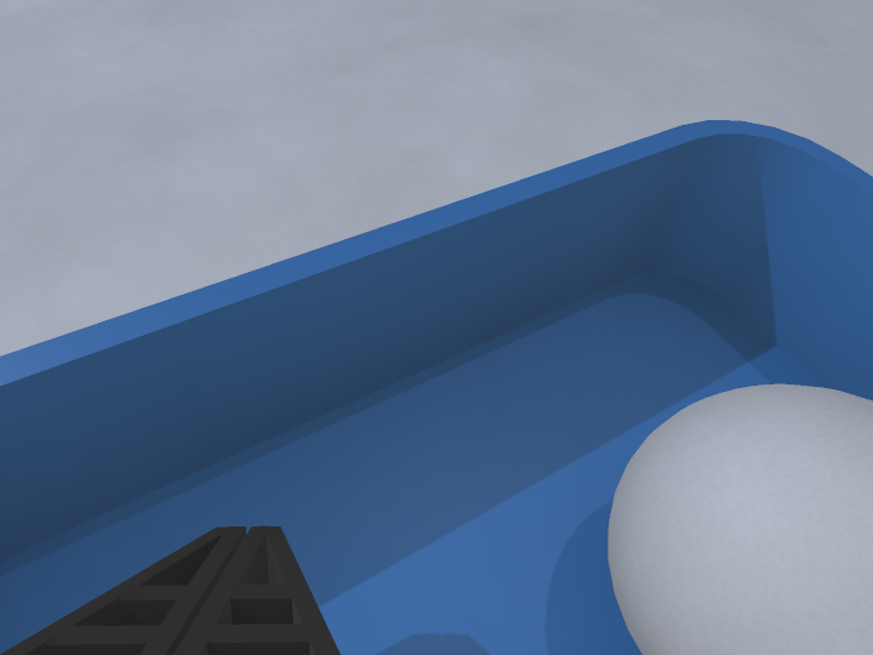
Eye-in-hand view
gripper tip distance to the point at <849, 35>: 332 mm
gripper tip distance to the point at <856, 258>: 131 mm
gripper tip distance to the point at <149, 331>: 38 mm
